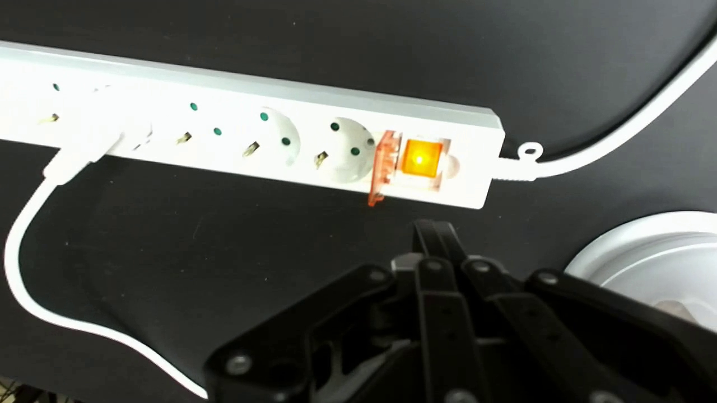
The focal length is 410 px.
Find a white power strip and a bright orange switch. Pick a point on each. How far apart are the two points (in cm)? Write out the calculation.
White power strip: at (245, 125), depth ≈ 23.7 cm
Bright orange switch: at (422, 154), depth ≈ 22.6 cm
Gap across the image ≈ 10.2 cm
Depth gap = 23.7 − 22.6 = 1.1 cm
Total distance = √(gap across the image² + depth gap²) = √(10.2² + 1.1²) = 10.3 cm
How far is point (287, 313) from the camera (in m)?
0.103
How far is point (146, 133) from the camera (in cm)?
23.2
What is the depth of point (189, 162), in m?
0.244
